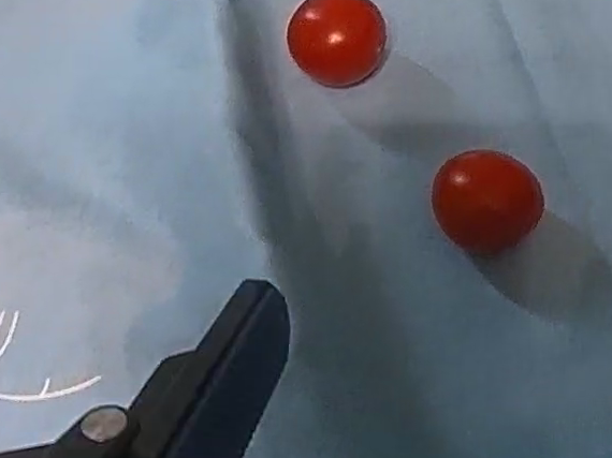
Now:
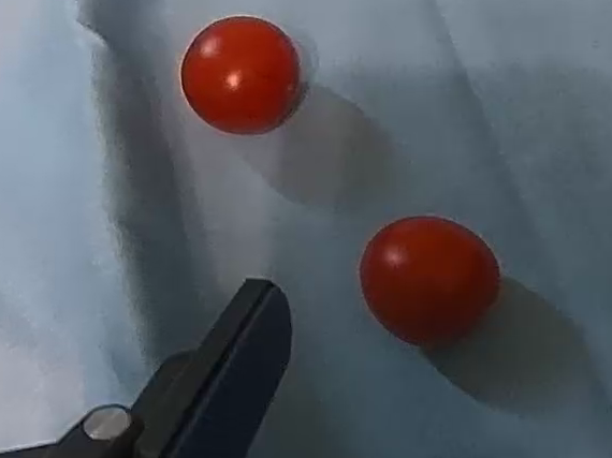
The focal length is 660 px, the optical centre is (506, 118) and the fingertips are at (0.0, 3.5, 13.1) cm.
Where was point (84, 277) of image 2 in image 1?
[198, 182]
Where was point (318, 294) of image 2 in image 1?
[391, 215]
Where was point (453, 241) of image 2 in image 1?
[508, 171]
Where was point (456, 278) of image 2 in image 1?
[508, 201]
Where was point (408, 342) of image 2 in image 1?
[465, 250]
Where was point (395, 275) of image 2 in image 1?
[459, 193]
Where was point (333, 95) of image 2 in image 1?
[409, 62]
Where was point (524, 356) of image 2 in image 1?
[558, 272]
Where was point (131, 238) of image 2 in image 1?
[247, 149]
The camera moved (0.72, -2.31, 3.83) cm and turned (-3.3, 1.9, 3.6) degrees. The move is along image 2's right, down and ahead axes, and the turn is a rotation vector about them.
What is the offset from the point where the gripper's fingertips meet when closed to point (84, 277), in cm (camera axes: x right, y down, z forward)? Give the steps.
In image 1: (198, 182)
Lens distortion: too large to triangulate
Estimated depth ~ 12.2 cm
Right of the camera ~ -9.4 cm
Down from the camera ~ 3.5 cm
Offset = (right, down, depth) - fingertips = (-9.4, 3.5, 12.2) - (0.0, 3.5, 13.1) = (-9.4, 0.0, -0.9) cm
Would the fingertips close on that exact spot? no
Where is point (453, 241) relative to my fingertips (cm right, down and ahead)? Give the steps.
In image 1: (508, 171)
Lens distortion: small
Without the rotation = (508, 171) rotated by (3.3, -1.9, -3.6) degrees = (488, 133)
Parallax in y = 133 - 241 = -108 px
Pixels from centre = 133 - 118 = 15 px
Depth = (focal length * move down - pixels from centre * move ahead) / parallax = (660 * (-2.31) - 15 * 3.83) / (-108) = (-1524.6 - 57.45) / (-108) = -1582.05 / (-108) = 14.6 cm
Right of the camera = (x - centre x) * depth / focal length = (453 - 506) * 14.6 / 660 = -1.2 cm
Down from the camera = (y - centre y) * depth / focal length = (241 - 118) * 14.6 / 660 = 2.7 cm
Offset = (right, down, depth) - fingertips = (-1.2, 2.7, 14.6) - (0.0, 3.5, 13.1) = (-1.2, -0.8, 1.5) cm
Would the fingertips close on that exact spot? no
